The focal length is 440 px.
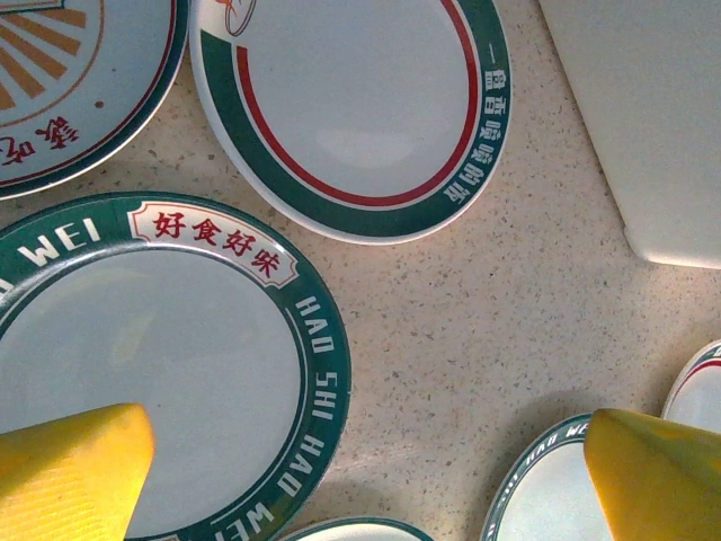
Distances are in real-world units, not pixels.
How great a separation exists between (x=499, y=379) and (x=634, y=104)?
19.4 centimetres

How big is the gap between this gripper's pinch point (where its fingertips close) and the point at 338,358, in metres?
0.132

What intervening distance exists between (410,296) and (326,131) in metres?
0.105

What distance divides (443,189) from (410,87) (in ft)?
0.201

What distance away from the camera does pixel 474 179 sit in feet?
0.838

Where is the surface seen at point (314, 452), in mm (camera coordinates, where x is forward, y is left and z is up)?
(223, 23, -93)

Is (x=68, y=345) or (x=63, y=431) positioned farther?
(x=68, y=345)

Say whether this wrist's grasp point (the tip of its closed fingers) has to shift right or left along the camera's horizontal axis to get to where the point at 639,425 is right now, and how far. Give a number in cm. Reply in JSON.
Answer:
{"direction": "right", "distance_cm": 5.0}

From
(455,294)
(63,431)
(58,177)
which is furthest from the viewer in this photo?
(455,294)

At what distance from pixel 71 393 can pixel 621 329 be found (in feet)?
1.198

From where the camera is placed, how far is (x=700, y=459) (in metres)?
0.067

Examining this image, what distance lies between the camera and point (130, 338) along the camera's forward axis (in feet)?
0.641

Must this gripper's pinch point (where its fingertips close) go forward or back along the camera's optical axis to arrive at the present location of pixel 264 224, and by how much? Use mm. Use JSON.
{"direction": "forward", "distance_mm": 110}

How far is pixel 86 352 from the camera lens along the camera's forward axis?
7.42 inches

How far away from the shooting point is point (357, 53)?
23.6 cm

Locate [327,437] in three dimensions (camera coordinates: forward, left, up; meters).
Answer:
(0.224, 0.017, -0.086)

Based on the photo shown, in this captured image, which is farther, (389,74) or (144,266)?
(389,74)

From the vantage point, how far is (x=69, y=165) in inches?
6.76

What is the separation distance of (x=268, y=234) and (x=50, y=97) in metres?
0.104

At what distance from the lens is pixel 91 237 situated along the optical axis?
7.12 inches

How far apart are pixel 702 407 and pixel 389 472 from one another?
1.058 feet

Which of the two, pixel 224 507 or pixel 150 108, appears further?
pixel 224 507

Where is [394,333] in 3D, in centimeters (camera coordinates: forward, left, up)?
(25.7, -2.0, -3.7)

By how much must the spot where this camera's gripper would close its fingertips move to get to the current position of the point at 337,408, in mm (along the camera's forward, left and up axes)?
(132, 13, -37)

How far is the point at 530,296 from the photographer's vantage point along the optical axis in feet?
0.985

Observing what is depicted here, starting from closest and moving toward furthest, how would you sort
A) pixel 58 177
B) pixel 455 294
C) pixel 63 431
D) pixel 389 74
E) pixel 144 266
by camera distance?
pixel 63 431, pixel 58 177, pixel 144 266, pixel 389 74, pixel 455 294

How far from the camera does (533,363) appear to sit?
0.305m
